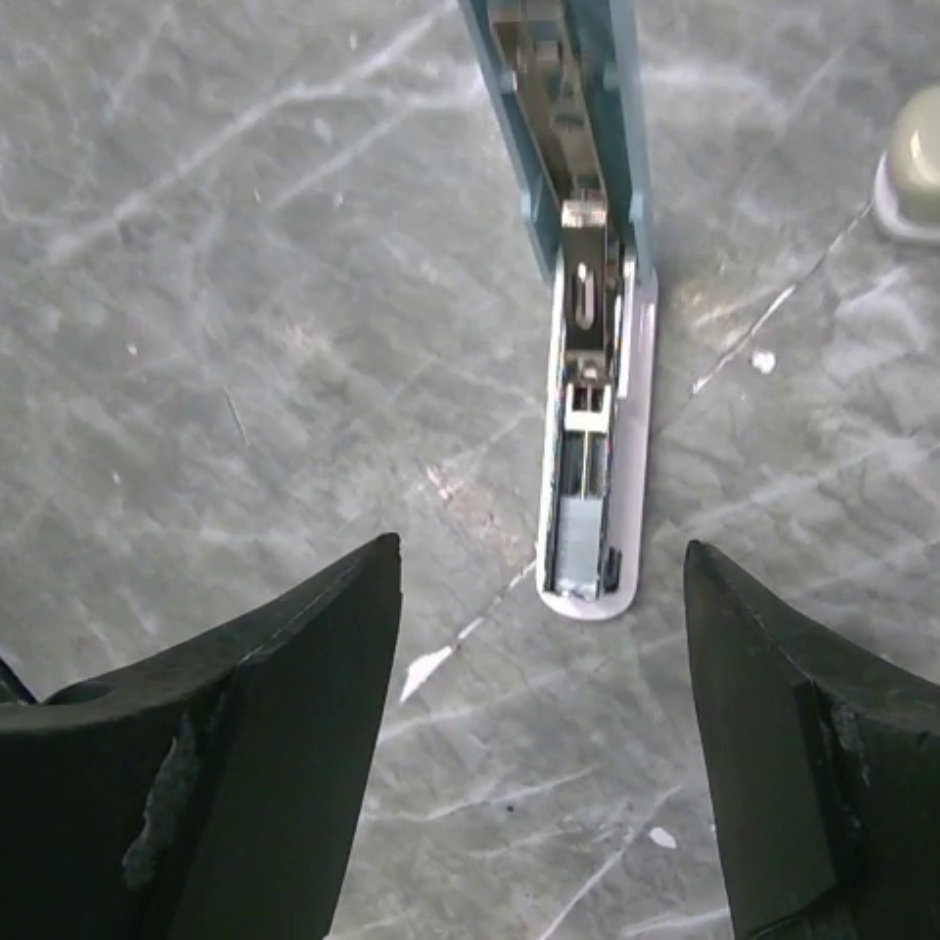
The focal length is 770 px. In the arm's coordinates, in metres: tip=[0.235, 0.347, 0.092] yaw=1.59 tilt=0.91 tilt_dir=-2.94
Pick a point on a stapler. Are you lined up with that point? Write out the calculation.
Stapler: at (559, 59)
Going straight down, the gripper lands at: (602, 537)
Gap right in the image ≈ 0.005 m, after correcting for the viewing angle (in raw pixels, the point is left of the landing spot)
Gap up in the image ≈ 0.094 m
Image right, in the arm's axes = (cos(yaw), sin(yaw)) = (cos(1.59), sin(1.59)) = (-0.019, 1.000)
Image up, in the arm's axes = (-sin(yaw), cos(yaw)) = (-1.000, -0.019)
Move = gap right × image right + gap up × image up = 0.005 × (-0.019, 1.000) + 0.094 × (-1.000, -0.019) = (-0.094, 0.003) m
New position = tip + move = (0.235, 0.347) + (-0.094, 0.003) = (0.141, 0.350) m
Distance to move = √((-0.094)² + 0.003²) = 0.094 m
Lined up (within 0.02 m)? 0.094 ≥ 0.02, so no
